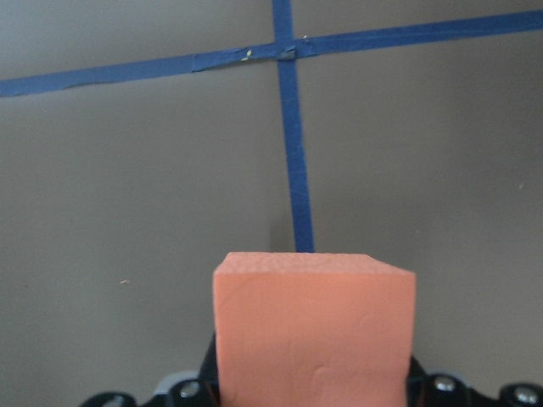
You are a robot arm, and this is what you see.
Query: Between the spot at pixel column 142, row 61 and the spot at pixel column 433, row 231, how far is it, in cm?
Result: Just about 17.7 cm.
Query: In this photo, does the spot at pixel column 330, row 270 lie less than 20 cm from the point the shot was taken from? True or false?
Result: True.
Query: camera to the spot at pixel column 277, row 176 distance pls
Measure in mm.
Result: I'd estimate 206 mm.
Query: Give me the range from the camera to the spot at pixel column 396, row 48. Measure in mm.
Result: Roughly 202 mm.
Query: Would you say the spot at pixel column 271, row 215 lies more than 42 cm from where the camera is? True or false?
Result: False.
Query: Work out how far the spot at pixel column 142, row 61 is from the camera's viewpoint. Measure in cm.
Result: Its depth is about 21.1 cm.
